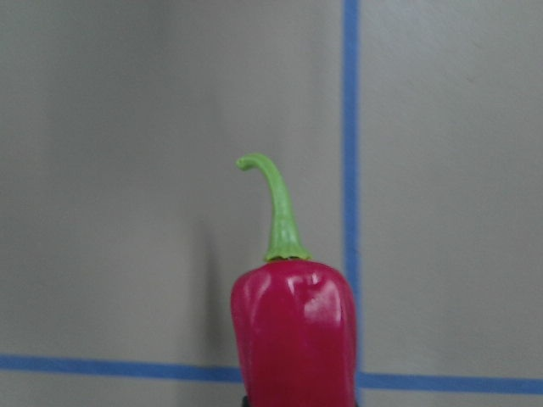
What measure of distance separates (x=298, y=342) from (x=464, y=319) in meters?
0.16

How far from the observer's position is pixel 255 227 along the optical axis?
24.4 centimetres

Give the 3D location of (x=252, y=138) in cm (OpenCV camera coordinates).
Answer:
(-1.2, -4.1, 24.2)

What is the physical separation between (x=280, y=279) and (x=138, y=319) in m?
0.15

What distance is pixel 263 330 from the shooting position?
133 mm

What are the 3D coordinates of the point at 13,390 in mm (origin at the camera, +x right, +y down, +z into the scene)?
(-167, 120, 253)

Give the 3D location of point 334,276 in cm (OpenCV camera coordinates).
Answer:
(2.2, 2.5, 13.9)

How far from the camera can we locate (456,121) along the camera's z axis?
0.785ft

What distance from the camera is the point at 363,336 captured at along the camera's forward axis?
9.62 inches

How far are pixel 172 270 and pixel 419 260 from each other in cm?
15.3

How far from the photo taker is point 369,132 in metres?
0.24

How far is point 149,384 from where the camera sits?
24.9 cm

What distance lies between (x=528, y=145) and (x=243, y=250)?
18.5 cm

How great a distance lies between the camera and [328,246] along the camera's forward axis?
9.57 inches

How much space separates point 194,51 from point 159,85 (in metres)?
0.03

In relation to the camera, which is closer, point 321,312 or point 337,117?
point 321,312

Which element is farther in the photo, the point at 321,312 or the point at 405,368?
the point at 405,368

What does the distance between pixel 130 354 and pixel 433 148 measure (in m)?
0.23

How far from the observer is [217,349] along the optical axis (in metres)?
0.25

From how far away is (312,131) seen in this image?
0.24m
